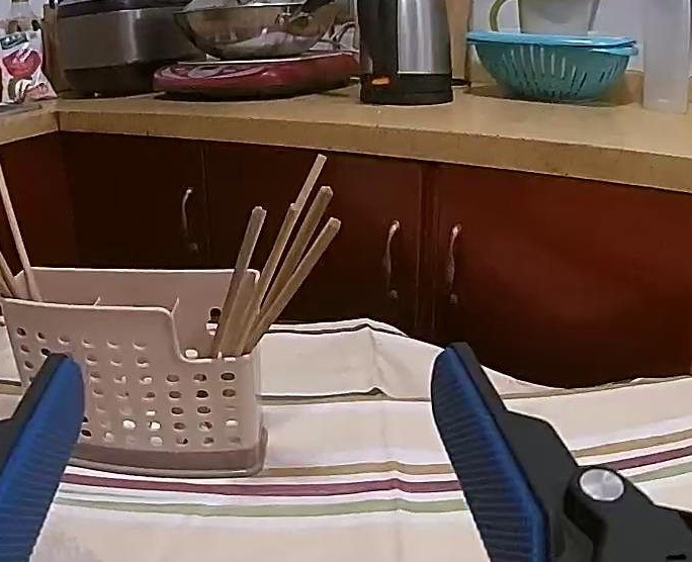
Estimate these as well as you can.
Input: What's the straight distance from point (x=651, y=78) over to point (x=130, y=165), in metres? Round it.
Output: Approximately 0.89 metres.
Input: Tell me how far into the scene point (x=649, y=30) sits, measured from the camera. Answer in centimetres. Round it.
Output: Approximately 86 centimetres.
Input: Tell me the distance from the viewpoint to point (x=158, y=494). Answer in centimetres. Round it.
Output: Approximately 42 centimetres.
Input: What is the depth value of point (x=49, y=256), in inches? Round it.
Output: Approximately 43 inches.
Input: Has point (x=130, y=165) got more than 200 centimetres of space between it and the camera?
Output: No.
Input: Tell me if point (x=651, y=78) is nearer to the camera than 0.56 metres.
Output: No.
